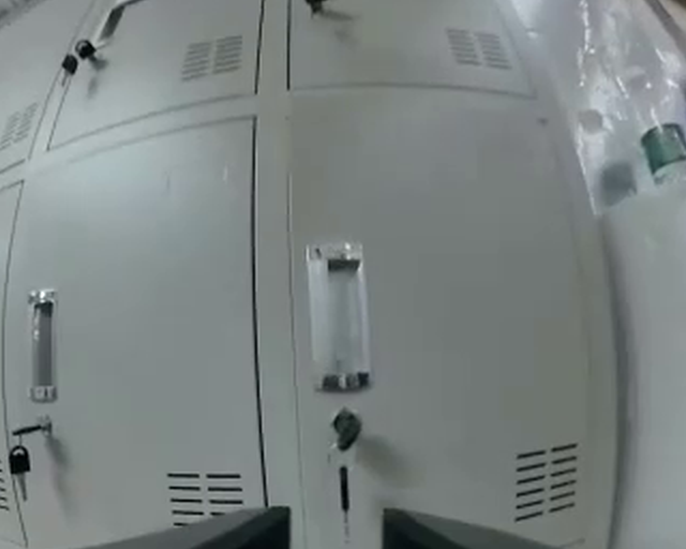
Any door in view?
Yep.
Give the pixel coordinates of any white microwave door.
White microwave door not found.
